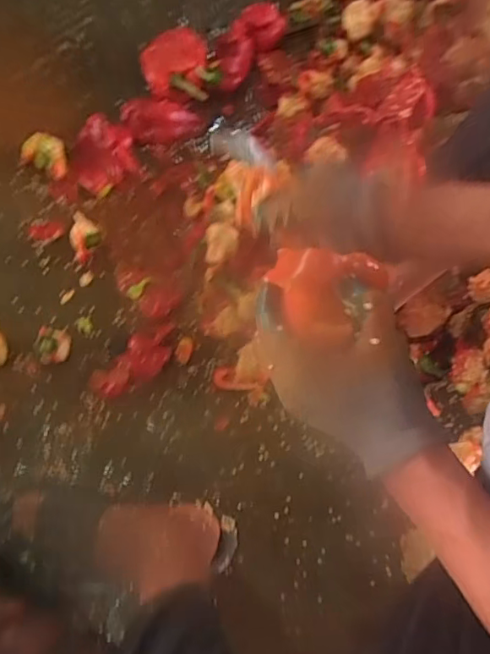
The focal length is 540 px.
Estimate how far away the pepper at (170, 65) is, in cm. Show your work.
Opposite edges: (168, 29), (168, 96)
Physical size ≈ 10.9 cm
Size in pixels = 96 - 29 = 67 px
Depth = focal length · physical size / size in pixels = 540 · 10.9 / 67 = 87.9 cm
